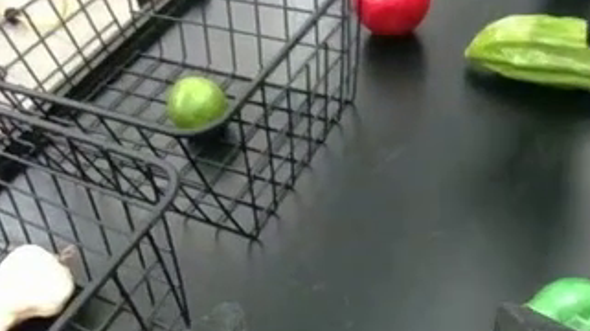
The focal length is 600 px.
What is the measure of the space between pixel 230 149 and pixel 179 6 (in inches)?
9.51

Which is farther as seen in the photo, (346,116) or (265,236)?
(346,116)

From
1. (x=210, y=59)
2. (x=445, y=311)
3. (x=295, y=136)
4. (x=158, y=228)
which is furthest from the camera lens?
(x=210, y=59)

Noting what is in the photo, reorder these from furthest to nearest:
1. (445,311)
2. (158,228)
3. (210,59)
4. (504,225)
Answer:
(210,59) → (158,228) → (504,225) → (445,311)

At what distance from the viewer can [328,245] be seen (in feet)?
1.302

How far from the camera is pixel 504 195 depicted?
0.401 m

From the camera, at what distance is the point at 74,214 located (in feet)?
1.461

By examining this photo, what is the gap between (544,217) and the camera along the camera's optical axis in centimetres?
38.3

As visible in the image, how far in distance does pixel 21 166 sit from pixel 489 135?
0.380m

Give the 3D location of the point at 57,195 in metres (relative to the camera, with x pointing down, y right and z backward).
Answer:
(0.025, -0.187, -0.475)

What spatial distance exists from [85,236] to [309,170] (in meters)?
0.172

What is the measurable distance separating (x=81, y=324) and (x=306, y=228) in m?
0.160

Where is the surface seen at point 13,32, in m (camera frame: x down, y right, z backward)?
(-0.583, -1.243, -2.741)

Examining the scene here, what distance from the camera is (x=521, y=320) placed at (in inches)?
3.63

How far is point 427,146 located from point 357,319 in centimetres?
15.6

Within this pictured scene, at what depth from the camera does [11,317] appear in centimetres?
36.9

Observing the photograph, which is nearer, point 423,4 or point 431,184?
point 431,184

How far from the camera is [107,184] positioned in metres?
0.473

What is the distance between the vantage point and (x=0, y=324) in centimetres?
37.3

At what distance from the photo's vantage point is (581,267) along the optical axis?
0.351m

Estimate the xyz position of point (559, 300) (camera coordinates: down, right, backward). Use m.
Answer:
(0.061, 0.119, -0.258)

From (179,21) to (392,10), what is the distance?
0.214 metres
